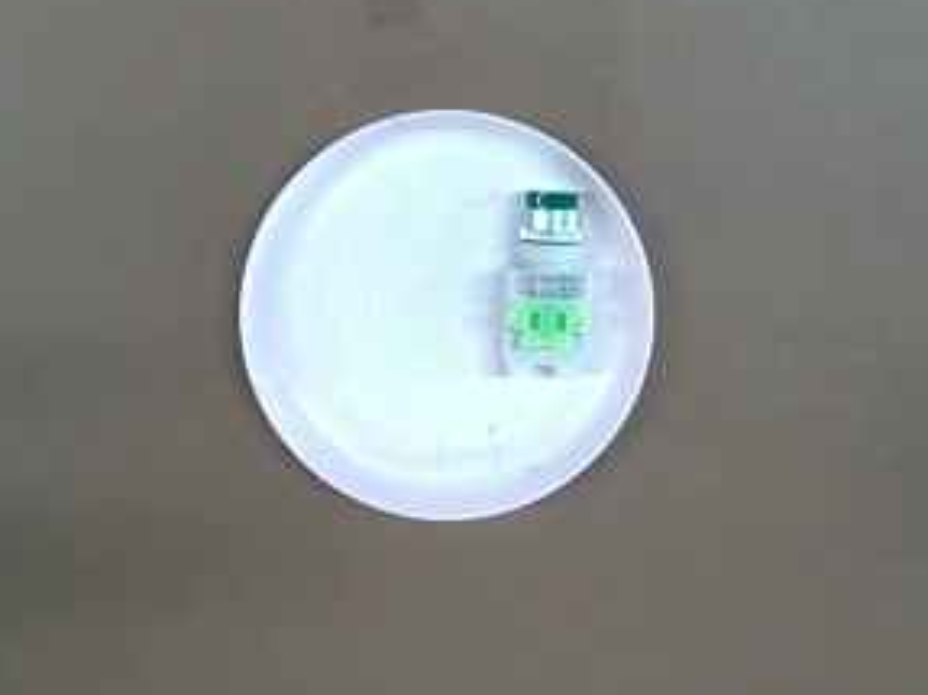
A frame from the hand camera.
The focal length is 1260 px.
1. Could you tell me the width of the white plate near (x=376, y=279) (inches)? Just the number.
7.3
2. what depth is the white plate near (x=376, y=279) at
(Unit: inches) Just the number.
22.5
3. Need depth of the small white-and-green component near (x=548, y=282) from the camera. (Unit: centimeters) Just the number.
54.5
